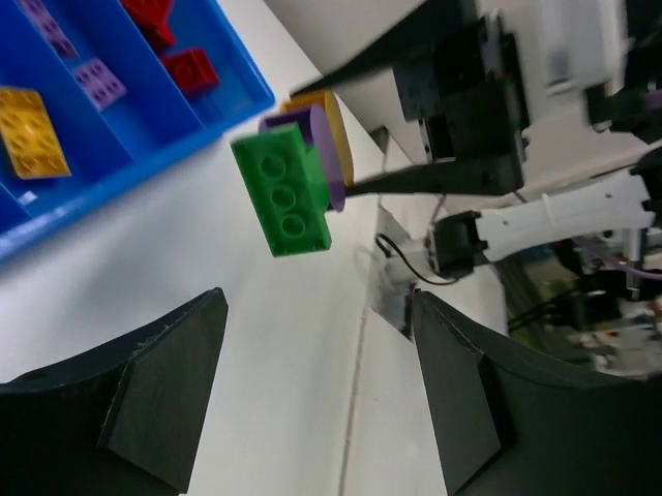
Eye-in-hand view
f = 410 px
(1) If a sensor reports each object's distance from the lens in meters, which reading would be lower, the purple brick near x=95, y=78 or the green brick near x=281, y=169?
Solution: the green brick
(2) A box must be placed so both the yellow lego near x=31, y=142 and the green brick near x=281, y=169 are to its right in the image. Which one should it sit just beside, the yellow lego near x=31, y=142 or the green brick near x=281, y=169?
Solution: the yellow lego
(3) Were the green brick near x=281, y=169 swapped with the purple brick near x=95, y=78, would the green brick near x=281, y=169 move toward the left side of the frame?
Solution: yes
(4) Cropping away the lower part of the picture bit by bit, which of the purple brick near x=95, y=78 or the green brick near x=281, y=169 is the last to remain?
Solution: the purple brick
